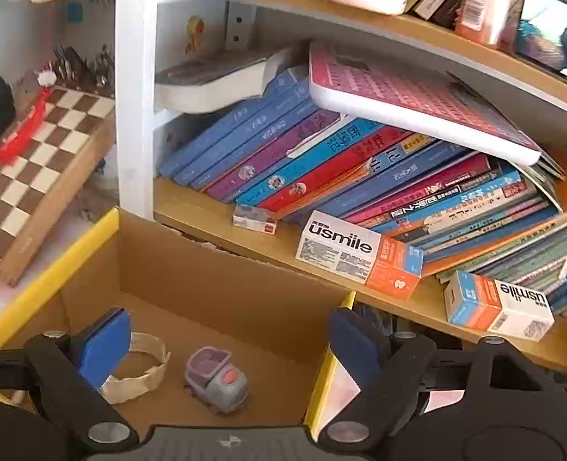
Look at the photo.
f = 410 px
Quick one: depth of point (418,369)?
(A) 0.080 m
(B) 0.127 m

A

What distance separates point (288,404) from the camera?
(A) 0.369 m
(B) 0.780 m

A

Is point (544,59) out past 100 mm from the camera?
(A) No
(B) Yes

B

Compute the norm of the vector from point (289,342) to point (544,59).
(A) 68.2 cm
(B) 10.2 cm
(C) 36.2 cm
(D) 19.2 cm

C

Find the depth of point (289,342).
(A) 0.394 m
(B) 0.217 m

A

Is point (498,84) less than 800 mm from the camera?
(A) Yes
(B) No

A

